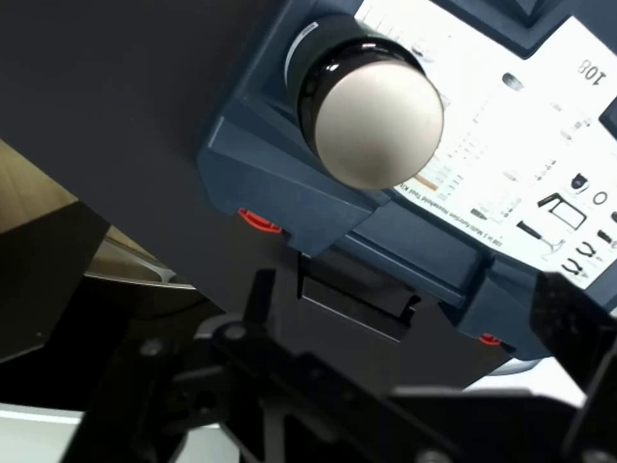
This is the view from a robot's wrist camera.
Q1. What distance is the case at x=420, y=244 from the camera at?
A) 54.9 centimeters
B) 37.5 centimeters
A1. B

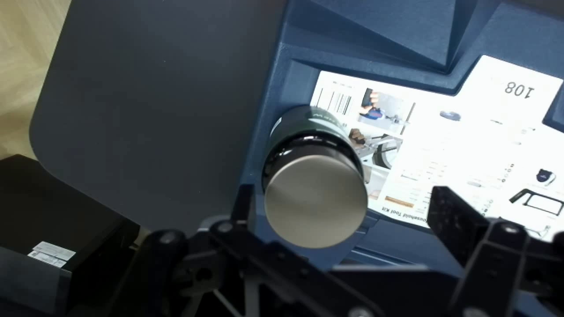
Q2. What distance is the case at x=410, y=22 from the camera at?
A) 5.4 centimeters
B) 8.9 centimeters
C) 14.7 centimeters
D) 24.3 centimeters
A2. D

